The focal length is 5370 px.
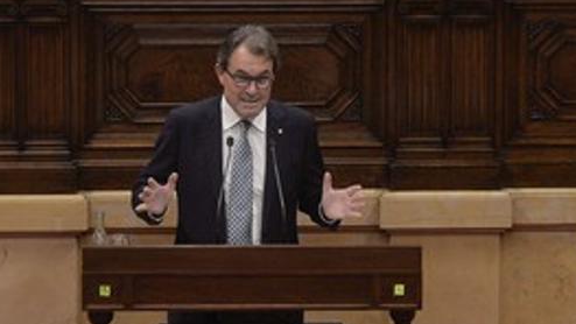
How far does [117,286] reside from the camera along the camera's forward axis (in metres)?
15.8

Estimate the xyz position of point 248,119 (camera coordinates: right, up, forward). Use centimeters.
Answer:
(-12, 13, 1667)

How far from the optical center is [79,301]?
18.8 m

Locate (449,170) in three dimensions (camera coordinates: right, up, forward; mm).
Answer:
(566, -31, 18837)

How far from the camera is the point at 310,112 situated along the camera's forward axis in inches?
744

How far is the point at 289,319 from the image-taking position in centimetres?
1626

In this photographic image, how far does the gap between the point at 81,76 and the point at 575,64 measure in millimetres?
1751

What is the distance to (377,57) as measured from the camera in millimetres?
18901

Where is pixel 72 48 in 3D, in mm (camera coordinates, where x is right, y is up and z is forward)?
(-754, 398, 18810)

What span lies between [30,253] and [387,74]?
141cm

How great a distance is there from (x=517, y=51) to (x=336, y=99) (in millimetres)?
659

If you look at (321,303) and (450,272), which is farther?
(450,272)

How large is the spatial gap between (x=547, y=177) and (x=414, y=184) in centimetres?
50

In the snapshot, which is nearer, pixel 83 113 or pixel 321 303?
pixel 321 303

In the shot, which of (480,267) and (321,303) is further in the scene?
(480,267)

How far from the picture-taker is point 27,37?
18.8 m

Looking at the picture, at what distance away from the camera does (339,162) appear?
1886cm

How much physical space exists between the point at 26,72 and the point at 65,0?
307 mm

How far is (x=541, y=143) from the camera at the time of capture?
19.0 metres

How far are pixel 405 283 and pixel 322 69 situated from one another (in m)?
3.17

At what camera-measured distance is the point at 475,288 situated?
739 inches
